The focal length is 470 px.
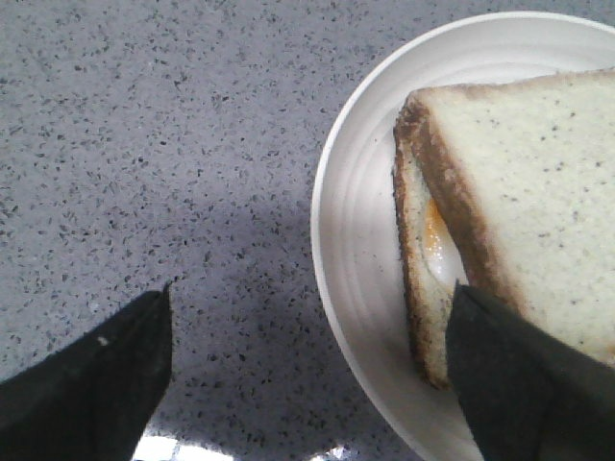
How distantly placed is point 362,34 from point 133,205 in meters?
0.13

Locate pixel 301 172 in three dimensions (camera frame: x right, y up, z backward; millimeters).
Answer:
(-3, 16, -206)

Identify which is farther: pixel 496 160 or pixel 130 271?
pixel 130 271

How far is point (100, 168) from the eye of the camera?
0.20 metres

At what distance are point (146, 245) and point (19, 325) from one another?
5.4 cm

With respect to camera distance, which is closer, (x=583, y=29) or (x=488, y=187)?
(x=488, y=187)

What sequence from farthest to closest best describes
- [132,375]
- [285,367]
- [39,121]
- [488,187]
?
[39,121] → [285,367] → [488,187] → [132,375]

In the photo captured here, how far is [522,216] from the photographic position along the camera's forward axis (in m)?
0.15

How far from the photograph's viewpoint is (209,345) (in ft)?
0.60

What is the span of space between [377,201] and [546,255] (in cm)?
7.2

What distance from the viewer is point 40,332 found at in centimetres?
18.0

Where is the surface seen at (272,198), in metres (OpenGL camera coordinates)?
(-0.015, 0.005, -0.202)

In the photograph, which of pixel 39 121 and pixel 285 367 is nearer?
pixel 285 367

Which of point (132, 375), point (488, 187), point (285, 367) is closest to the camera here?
point (132, 375)

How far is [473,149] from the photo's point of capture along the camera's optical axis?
0.541 feet

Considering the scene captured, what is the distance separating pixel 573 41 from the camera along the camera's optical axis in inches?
8.29

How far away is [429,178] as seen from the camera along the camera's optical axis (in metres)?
0.17

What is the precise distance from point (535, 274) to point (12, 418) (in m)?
0.14

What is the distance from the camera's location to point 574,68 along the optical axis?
0.714 feet

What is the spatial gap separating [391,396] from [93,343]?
0.11m

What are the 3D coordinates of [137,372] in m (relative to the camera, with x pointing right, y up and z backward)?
(-0.031, -0.030, -0.088)

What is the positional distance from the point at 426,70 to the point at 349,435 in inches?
6.01

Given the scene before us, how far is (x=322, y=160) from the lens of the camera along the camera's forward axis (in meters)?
0.18
